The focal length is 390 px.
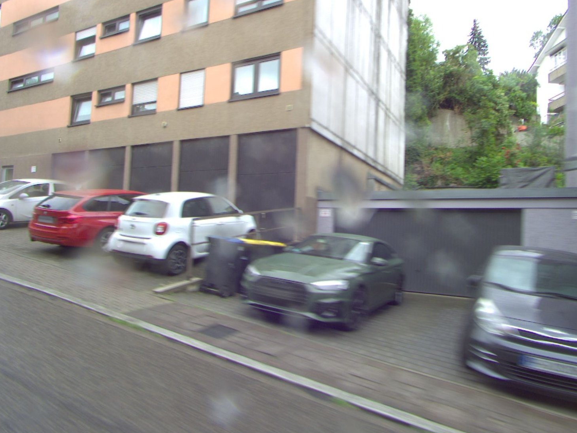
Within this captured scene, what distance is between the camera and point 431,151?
25.9 metres

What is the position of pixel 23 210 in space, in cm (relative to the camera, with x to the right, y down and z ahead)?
(-803, -16, 1240)

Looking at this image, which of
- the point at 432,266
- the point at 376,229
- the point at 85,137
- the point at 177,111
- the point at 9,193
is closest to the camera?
the point at 432,266

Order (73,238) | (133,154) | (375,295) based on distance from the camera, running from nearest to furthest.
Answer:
(375,295), (73,238), (133,154)

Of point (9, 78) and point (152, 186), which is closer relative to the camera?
point (152, 186)

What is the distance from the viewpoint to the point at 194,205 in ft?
26.8

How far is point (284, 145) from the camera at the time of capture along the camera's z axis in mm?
11674

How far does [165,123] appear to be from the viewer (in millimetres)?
14117

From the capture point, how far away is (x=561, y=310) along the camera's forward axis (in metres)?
4.07

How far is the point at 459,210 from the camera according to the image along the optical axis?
32.4 feet

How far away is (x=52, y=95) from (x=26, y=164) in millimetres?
3253

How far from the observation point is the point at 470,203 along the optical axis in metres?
9.60

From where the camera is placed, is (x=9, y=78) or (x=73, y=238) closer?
(x=73, y=238)

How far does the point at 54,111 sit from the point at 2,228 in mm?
7611

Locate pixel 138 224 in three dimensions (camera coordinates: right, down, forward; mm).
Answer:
(-2920, 153, 7874)

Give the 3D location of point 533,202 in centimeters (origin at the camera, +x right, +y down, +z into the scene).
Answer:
(580, -32, 892)

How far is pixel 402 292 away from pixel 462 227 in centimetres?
269

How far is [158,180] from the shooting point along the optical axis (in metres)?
14.3

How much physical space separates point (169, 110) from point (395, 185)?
11.0 meters

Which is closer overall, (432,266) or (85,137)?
(432,266)

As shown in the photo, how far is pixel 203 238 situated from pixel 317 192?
429cm

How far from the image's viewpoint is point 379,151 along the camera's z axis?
1672cm

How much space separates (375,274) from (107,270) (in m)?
5.34
